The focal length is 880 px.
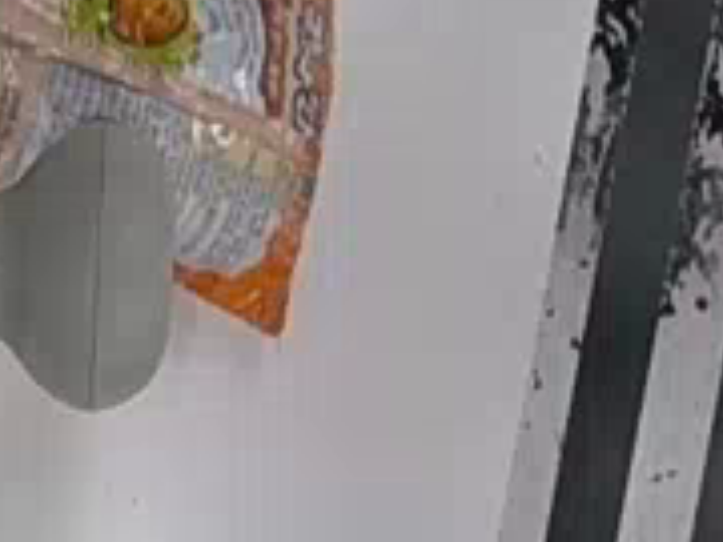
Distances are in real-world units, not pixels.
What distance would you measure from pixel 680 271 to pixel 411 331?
204.6 cm

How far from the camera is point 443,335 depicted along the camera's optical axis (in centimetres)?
52.3

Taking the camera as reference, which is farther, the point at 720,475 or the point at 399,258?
the point at 720,475

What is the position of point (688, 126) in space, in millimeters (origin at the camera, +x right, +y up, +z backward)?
(794, 362, -2349)

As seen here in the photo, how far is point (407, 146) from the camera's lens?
1.585 feet

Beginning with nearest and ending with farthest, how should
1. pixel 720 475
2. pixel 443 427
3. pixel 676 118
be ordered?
pixel 443 427
pixel 676 118
pixel 720 475

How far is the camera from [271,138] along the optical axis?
335 millimetres

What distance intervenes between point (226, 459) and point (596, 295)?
180.4cm

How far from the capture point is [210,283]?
0.349m

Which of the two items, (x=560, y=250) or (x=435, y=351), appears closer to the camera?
(x=435, y=351)

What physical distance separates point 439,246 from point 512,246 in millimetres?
67

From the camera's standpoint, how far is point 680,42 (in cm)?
227.1

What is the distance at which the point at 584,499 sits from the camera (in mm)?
2195

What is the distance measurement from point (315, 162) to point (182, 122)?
8.0 cm

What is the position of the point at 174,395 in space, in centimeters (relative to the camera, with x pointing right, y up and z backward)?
(-8.5, -5.7, -38.9)

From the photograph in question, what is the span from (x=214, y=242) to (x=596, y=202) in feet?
6.055

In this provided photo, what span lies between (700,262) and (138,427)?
231.2cm

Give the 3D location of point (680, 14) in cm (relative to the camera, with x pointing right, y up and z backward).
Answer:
(74.8, 62.0, -225.6)

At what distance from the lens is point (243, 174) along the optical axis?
32.6cm

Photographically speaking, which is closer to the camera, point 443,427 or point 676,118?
point 443,427

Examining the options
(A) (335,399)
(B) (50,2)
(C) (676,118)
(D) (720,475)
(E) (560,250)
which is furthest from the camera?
(D) (720,475)

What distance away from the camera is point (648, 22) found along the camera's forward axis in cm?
215.9

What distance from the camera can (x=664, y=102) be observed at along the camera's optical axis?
2.251 meters
